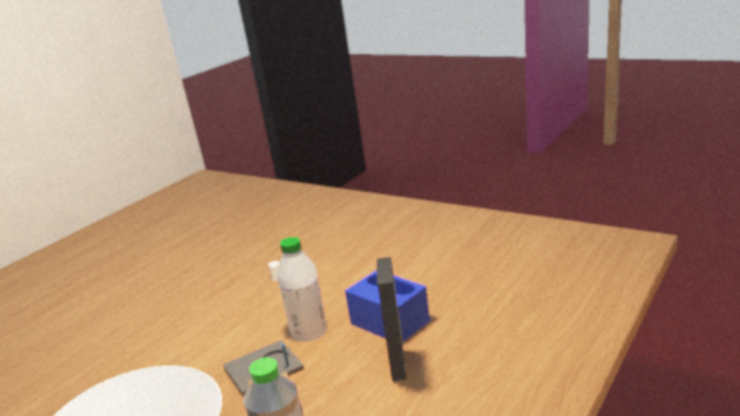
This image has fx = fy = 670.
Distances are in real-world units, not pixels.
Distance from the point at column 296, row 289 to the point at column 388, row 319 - 177 millimeters
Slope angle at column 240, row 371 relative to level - 1 degree
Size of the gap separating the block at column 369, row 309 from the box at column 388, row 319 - 15 millimeters
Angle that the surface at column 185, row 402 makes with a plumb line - 41 degrees
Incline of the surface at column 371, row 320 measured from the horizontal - 90 degrees
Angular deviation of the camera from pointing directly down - 66 degrees
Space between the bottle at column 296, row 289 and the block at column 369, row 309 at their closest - 36 millimeters
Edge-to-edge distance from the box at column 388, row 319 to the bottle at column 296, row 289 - 118 millimeters
